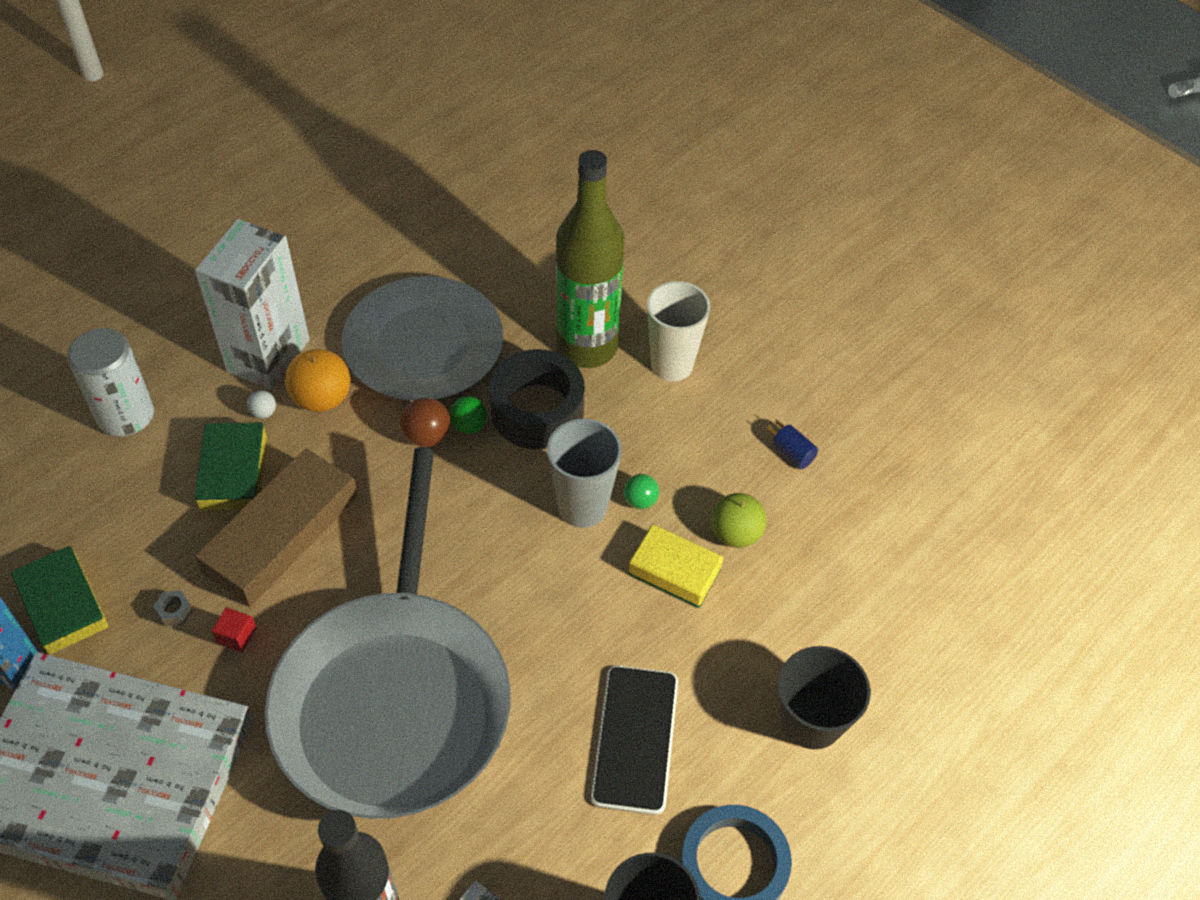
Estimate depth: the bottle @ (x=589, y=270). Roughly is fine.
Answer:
1.5m
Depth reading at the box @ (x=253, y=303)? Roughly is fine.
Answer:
1.5m
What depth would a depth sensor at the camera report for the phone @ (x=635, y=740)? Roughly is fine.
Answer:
1.4m
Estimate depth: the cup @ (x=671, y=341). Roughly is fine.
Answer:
1.6m
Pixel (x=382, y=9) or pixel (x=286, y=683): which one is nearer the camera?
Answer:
Pixel (x=286, y=683)
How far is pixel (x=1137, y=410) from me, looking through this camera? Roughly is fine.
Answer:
1.6m
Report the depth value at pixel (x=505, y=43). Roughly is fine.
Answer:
2.0m
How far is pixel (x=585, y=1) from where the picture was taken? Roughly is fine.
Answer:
2.0m
